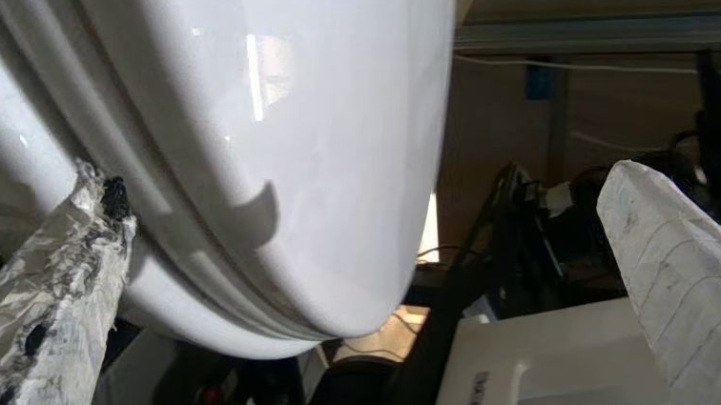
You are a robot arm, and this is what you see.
In terms of distance from the camera, does pixel [414, 372] exceed pixel [100, 60]? Write 1 for yes and 0 for no. -> 1
As seen in the photo, which lies farther from the camera: pixel [282, 229] or pixel [660, 79]? -> pixel [660, 79]
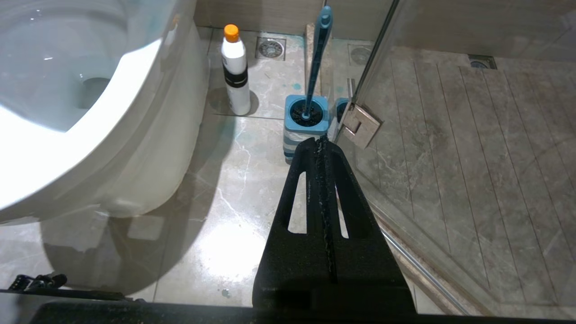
In terms of distance from the camera, does pixel [25, 175] exceed the white bottle @ [236, 74]? Write 1 for yes and 0 for no. -> 0
As seen in the photo, which lies farther from the camera: pixel [362, 119] or pixel [93, 264]? -> pixel [93, 264]
